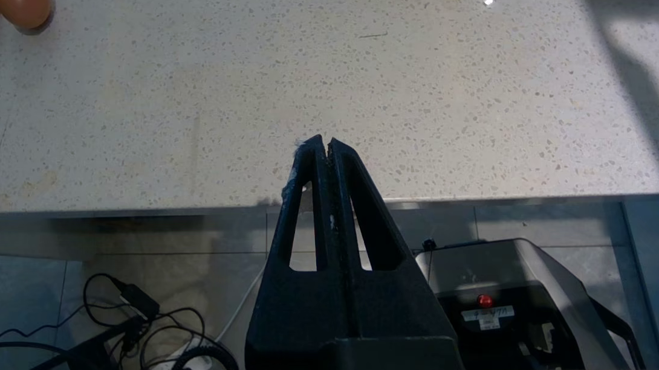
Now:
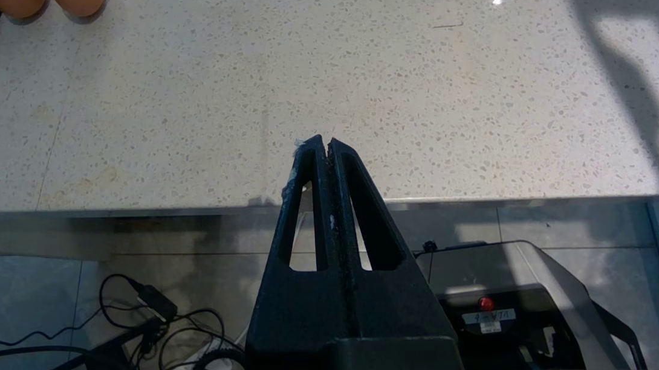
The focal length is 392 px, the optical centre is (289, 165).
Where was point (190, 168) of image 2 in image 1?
[125, 172]
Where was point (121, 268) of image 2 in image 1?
[105, 268]
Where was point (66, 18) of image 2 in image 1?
[15, 29]
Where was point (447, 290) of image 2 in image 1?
hidden
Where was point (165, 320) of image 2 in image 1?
[147, 319]
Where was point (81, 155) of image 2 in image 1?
[24, 160]
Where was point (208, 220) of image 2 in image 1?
[191, 220]
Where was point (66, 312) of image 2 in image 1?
[51, 311]
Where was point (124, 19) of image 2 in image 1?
[69, 30]
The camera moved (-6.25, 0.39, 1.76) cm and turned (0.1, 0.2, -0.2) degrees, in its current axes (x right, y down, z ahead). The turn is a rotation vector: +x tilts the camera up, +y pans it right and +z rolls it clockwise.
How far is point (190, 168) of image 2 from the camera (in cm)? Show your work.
Match in image 1: (125, 172)
Lens distortion: small
With the camera's turn undone = (125, 172) rotated by (-0.1, -0.2, 0.2) degrees = (123, 172)
Shift in x = 123 − 190 = -67 px
Pixels from centre = 123 − 289 = -166 px
Depth = (focal length × move right − pixels from centre × move ahead) ÷ shift = (392 × (-6.25) − (-166) × 1.76) ÷ (-67) = (-2450 − (-292.16)) ÷ (-67) = -2157.84 ÷ (-67) = 32.2 cm
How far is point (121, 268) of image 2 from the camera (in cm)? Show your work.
Match in image 1: (105, 268)
Lens distortion: small
With the camera's turn undone = (105, 268) rotated by (-0.1, -0.2, 0.2) degrees = (103, 268)
Shift in x = 103 − 121 = -18 px
Pixels from centre = 103 − 289 = -186 px
Depth = (focal length × move right − pixels from centre × move ahead) ÷ shift = (392 × (-6.25) − (-186) × 1.76) ÷ (-18) = (-2450 − (-327.36)) ÷ (-18) = -2122.64 ÷ (-18) = 117.9 cm
